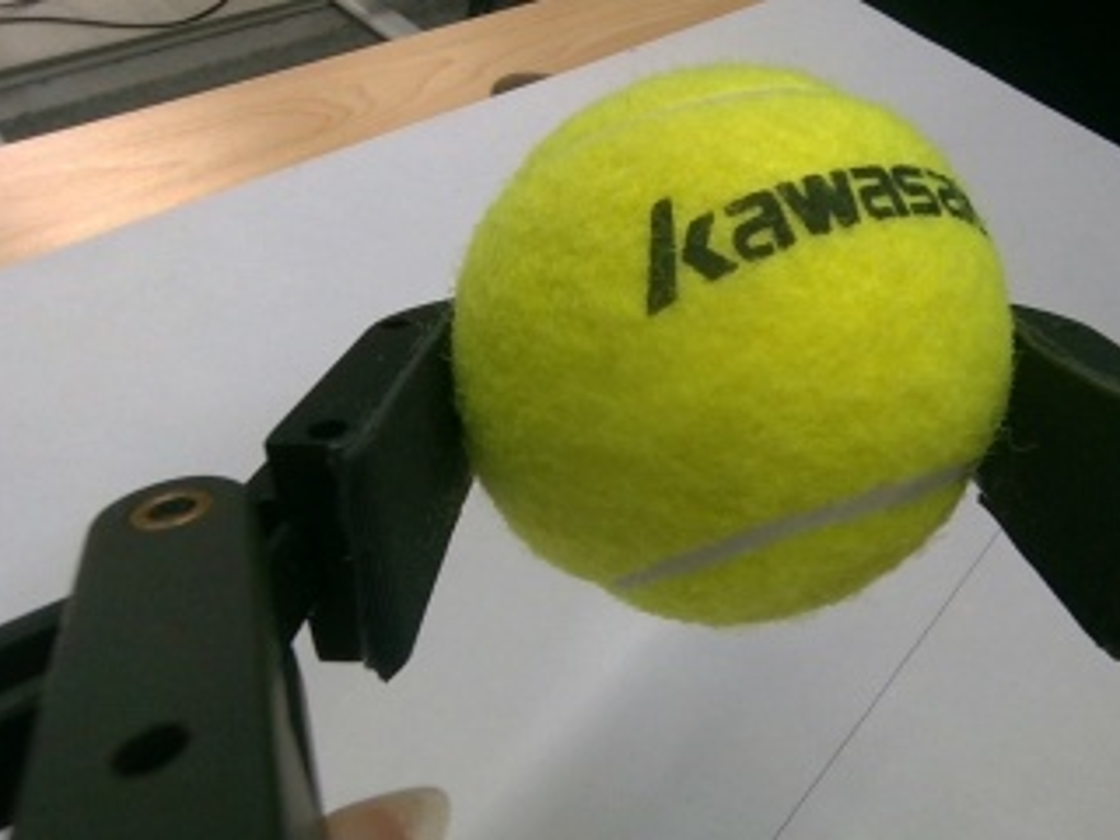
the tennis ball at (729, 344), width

Something like 62 millimeters.

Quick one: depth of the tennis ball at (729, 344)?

I'd say 74 millimeters.

